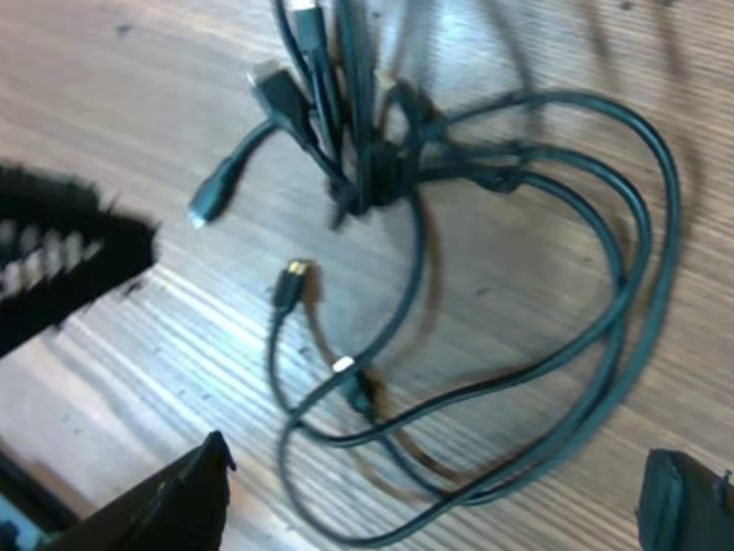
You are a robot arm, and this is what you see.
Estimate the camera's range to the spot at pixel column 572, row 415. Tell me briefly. It's roughly 25.7 cm from the lens.
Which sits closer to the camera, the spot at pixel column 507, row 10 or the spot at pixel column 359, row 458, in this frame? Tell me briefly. That's the spot at pixel column 507, row 10.
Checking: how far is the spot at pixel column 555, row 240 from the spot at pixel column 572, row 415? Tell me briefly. The distance is about 7.7 cm.
